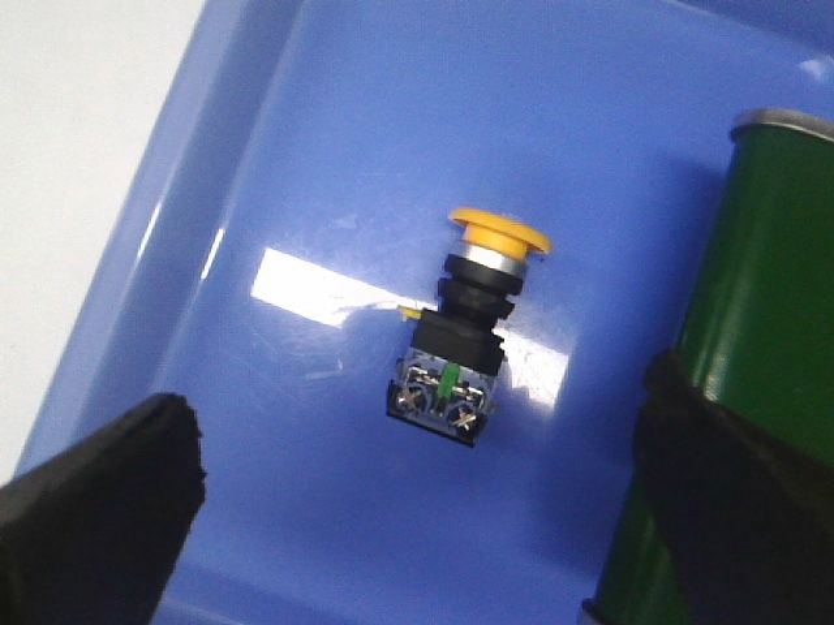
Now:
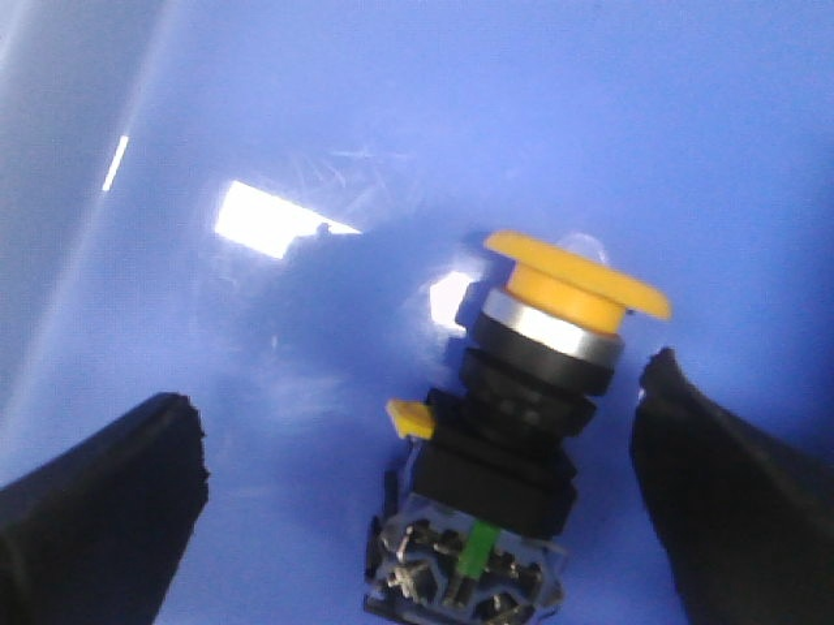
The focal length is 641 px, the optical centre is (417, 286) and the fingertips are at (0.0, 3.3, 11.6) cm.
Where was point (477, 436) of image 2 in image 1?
[446, 317]
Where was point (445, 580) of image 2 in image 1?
[430, 398]
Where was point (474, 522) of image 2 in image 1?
[446, 363]
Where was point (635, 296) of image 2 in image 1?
[531, 235]
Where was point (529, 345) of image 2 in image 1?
[473, 265]
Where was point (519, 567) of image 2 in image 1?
[472, 389]
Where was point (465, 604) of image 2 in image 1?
[443, 412]
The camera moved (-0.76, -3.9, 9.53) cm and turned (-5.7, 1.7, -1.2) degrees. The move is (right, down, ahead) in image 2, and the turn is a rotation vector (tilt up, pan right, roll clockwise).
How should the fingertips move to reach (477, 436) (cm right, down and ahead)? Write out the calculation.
Match in image 1: (446, 317)
Lens distortion: small
With the camera's turn undone = (446, 317) rotated by (5.7, -1.7, 1.2) degrees = (427, 254)
Shift in y = 254 - 436 = -182 px
Pixels from centre = 254 - 286 = -32 px
Depth = (focal length * move down - pixels from centre * move ahead) / shift = (641 * (-3.9) - (-32) * 9.53) / (-182) = (-2499.9 - (-304.96)) / (-182) = -2194.94 / (-182) = 12.1 cm
Right of the camera = (x - centre x) * depth / focal length = (477 - 417) * 12.1 / 641 = 1.1 cm
Down from the camera = (y - centre y) * depth / focal length = (436 - 286) * 12.1 / 641 = 2.8 cm
From the fingertips = (right, down, depth) - fingertips = (1.1, 2.8, 12.1) - (0.0, 3.3, 11.6) = (1.1, -0.5, 0.5) cm
Between the fingers? maybe
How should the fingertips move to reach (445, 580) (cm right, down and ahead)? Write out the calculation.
Match in image 1: (430, 398)
Lens distortion: small
With the camera's turn undone = (430, 398) rotated by (5.7, -1.7, 1.2) degrees = (409, 333)
Shift in y = 333 - 580 = -247 px
Pixels from centre = 333 - 286 = 47 px
Depth = (focal length * move down - pixels from centre * move ahead) / shift = (641 * (-3.9) - 47 * 9.53) / (-247) = (-2499.9 - 447.91) / (-247) = -2947.81 / (-247) = 11.9 cm
Right of the camera = (x - centre x) * depth / focal length = (445 - 417) * 11.9 / 641 = 0.5 cm
Down from the camera = (y - centre y) * depth / focal length = (580 - 286) * 11.9 / 641 = 5.5 cm
From the fingertips = (right, down, depth) - fingertips = (0.5, 5.5, 11.9) - (0.0, 3.3, 11.6) = (0.5, 2.2, 0.3) cm
Between the fingers? no
